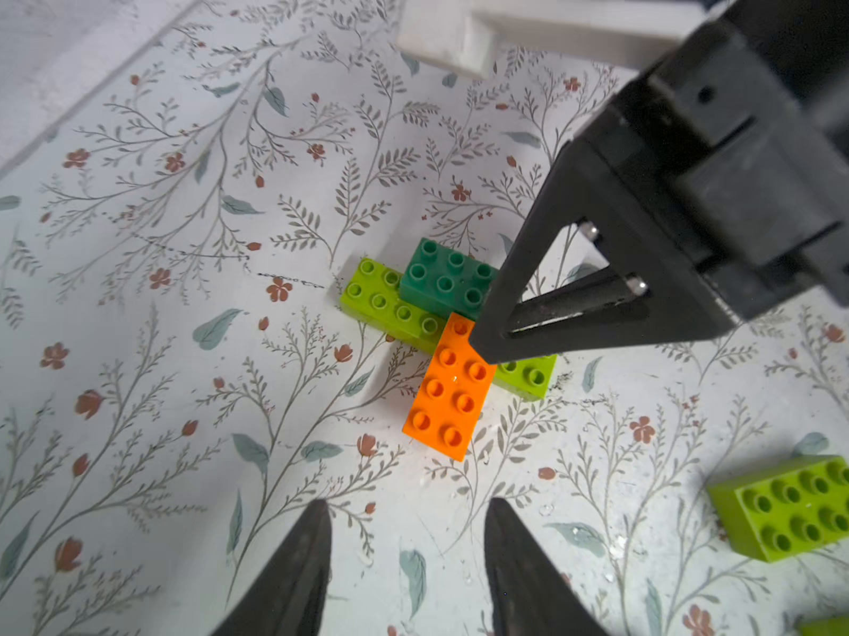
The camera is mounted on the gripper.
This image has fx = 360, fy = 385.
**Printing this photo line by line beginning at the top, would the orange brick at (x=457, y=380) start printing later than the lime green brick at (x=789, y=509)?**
No

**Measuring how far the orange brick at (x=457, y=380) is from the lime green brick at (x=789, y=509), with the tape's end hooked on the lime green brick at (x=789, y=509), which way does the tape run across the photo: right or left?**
Left

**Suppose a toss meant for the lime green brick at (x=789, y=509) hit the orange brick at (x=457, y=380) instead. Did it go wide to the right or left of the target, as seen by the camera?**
Left

